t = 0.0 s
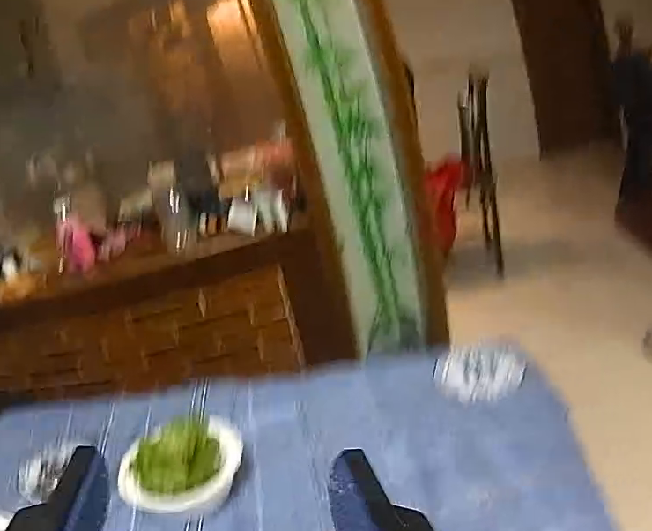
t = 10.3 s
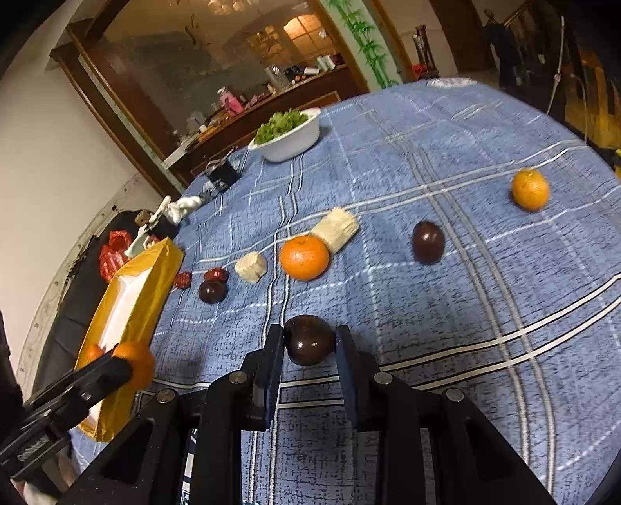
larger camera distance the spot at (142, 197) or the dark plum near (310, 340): The spot at (142, 197).
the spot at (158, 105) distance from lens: 1.16 meters.
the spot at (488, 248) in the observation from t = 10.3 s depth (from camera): 0.13 meters.
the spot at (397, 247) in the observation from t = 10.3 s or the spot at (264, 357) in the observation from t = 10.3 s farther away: The spot at (397, 247) in the observation from t = 10.3 s.
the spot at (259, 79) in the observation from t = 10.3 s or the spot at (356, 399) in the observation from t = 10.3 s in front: The spot at (356, 399) in the observation from t = 10.3 s.
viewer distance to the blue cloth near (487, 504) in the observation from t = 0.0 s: 0.50 meters.
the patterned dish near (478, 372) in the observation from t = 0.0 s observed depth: 0.72 meters.
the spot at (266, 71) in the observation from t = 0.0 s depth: 1.32 meters.
